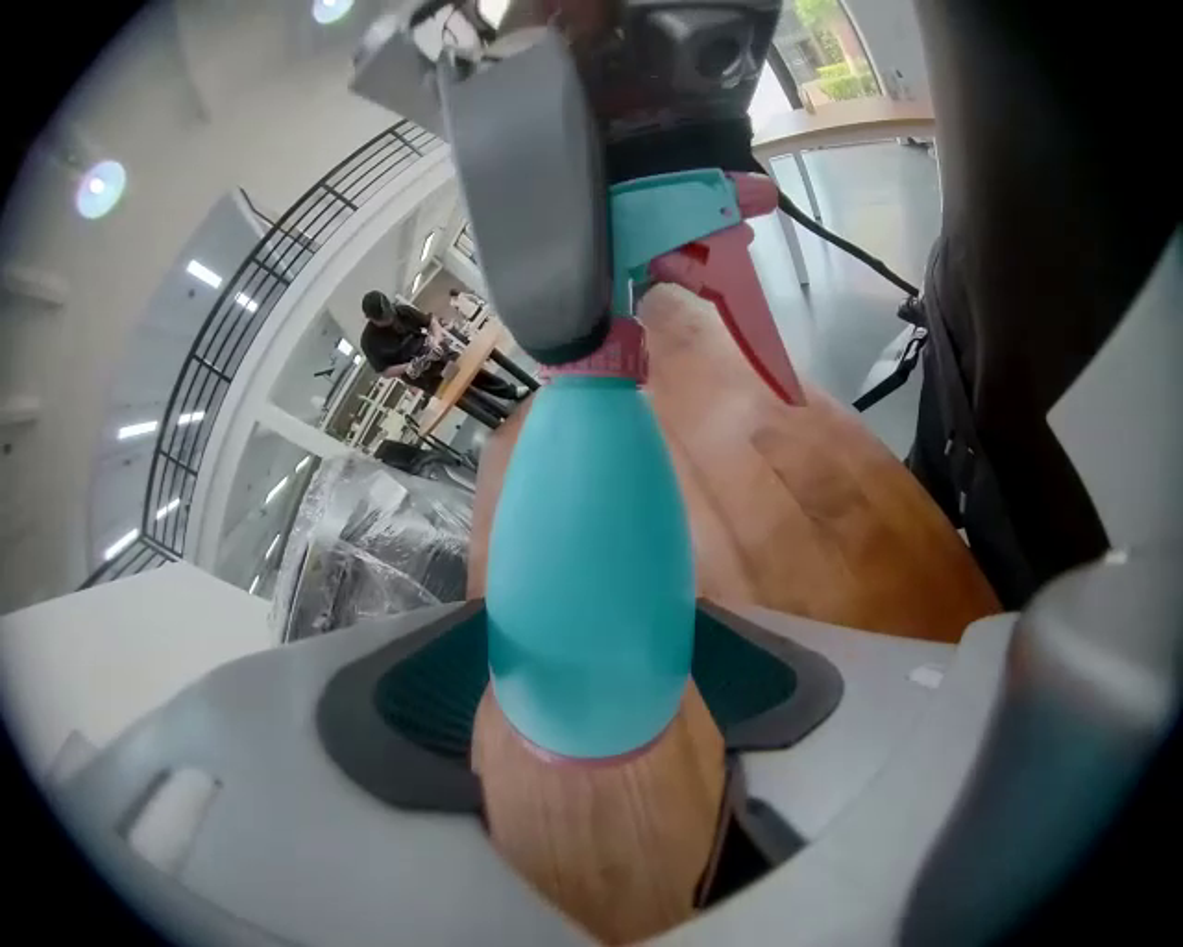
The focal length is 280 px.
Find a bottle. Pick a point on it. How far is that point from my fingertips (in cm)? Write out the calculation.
Where the fingertips would meet: pixel (609, 594), depth ≈ 11.0 cm
Bottle: pixel (588, 587), depth ≈ 6.3 cm
Forward = object depth − fingertip depth = 6.3 − 11.0 = -4.7 cm
Right of the fingertips ≈ -0.8 cm
Down from the fingertips ≈ -2.5 cm
Total distance = √(forward² + right² + down²) = √((-4.7)² + (-0.8)² + (-2.5)²) = 5.4 cm
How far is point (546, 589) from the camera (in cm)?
6.5
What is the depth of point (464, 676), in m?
0.06
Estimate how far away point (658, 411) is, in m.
0.35
